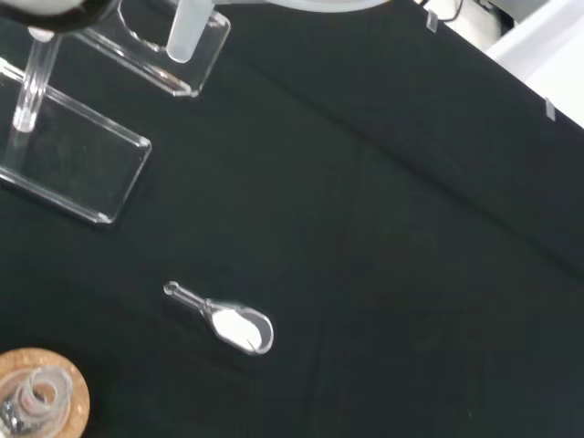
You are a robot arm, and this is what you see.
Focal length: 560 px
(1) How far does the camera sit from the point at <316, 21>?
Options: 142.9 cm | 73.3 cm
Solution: 73.3 cm
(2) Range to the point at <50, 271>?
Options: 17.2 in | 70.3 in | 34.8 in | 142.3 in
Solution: 17.2 in
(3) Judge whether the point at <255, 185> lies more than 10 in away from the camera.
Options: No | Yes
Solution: Yes
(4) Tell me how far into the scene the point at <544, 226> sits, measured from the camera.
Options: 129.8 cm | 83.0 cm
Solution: 83.0 cm
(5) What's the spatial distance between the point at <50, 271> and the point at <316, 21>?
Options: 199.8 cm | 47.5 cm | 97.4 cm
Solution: 47.5 cm
